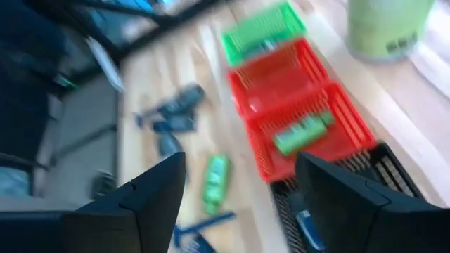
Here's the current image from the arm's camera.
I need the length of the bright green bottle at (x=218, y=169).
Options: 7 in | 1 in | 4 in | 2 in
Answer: 4 in
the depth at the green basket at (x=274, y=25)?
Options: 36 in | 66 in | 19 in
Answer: 19 in
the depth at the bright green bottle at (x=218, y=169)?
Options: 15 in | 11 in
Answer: 15 in
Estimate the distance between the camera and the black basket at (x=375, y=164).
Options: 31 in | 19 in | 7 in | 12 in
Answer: 12 in
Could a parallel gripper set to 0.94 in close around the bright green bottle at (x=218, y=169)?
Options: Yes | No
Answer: No
